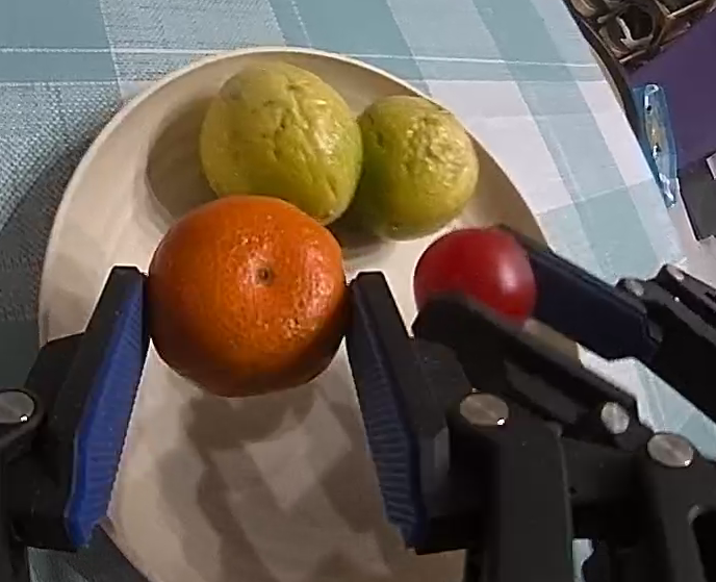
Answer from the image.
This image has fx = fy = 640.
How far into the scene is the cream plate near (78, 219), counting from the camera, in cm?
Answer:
14.8 cm
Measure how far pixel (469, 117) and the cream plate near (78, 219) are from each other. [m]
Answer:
0.207 m
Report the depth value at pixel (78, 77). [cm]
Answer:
18.4 cm
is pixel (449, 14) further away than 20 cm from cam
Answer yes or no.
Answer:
yes
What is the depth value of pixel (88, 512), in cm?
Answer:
7.6 cm
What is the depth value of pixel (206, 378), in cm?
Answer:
11.6 cm
